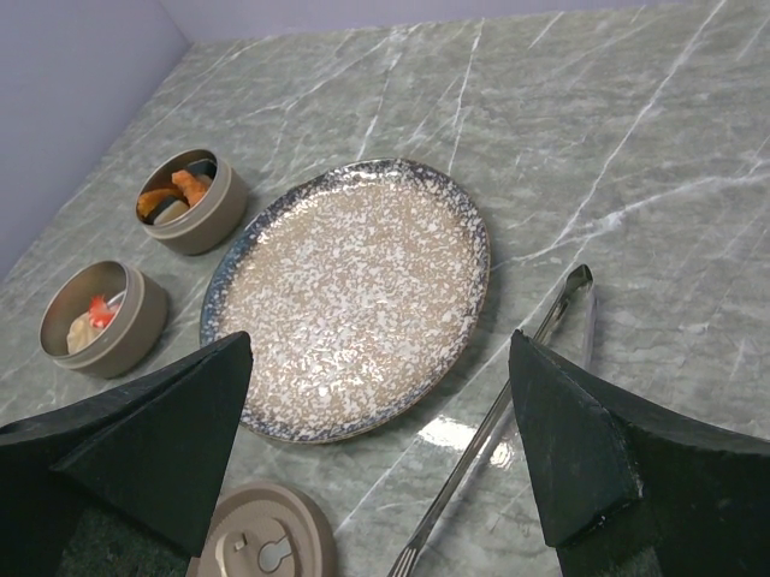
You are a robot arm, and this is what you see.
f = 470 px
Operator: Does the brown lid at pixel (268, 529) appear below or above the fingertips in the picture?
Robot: Below.
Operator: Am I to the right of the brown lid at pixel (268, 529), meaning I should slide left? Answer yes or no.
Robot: Yes.
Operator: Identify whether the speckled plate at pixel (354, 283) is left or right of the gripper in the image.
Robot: Left.
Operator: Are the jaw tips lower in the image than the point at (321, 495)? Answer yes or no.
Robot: No.
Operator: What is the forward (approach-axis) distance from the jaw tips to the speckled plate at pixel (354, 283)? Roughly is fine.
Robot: ~0.19 m.
